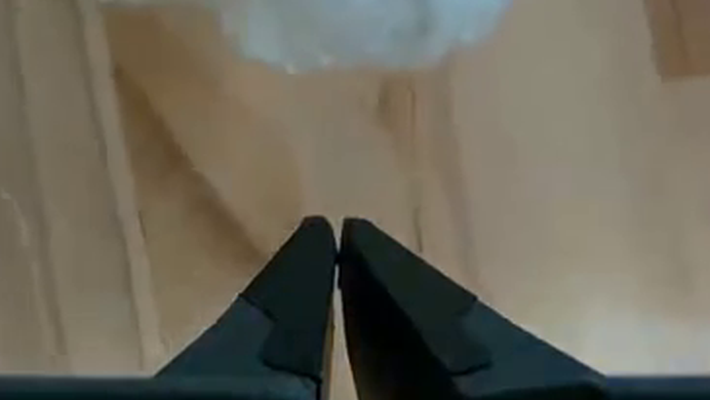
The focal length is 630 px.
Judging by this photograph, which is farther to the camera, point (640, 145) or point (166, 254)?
point (640, 145)

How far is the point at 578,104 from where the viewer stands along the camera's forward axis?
20.7 centimetres

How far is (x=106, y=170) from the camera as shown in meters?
0.15

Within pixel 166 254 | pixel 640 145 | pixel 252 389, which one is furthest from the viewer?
pixel 640 145

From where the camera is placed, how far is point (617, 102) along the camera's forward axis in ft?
0.70

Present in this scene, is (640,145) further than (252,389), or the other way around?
(640,145)

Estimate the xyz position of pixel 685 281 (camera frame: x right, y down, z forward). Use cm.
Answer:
(11.1, 2.7, 22.6)

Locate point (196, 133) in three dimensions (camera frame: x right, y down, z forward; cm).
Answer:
(-4.1, -1.7, 15.9)

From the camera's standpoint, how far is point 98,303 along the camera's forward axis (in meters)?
0.15

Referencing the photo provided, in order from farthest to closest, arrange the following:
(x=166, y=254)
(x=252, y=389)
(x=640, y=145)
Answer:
(x=640, y=145)
(x=166, y=254)
(x=252, y=389)

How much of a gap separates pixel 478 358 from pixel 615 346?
16.9 centimetres

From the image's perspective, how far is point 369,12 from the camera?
17.7 cm

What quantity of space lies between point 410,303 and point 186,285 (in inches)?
3.84

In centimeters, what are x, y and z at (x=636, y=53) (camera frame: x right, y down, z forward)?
(9.4, -4.9, 21.7)

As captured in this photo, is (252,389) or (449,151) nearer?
(252,389)

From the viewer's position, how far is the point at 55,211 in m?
0.15

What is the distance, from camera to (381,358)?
8.2cm

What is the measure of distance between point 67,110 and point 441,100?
0.339 feet

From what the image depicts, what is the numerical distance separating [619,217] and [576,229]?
0.059ft

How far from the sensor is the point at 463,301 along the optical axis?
0.254 feet

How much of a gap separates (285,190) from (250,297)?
95mm

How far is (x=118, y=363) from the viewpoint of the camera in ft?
0.50

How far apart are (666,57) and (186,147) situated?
6.51 inches
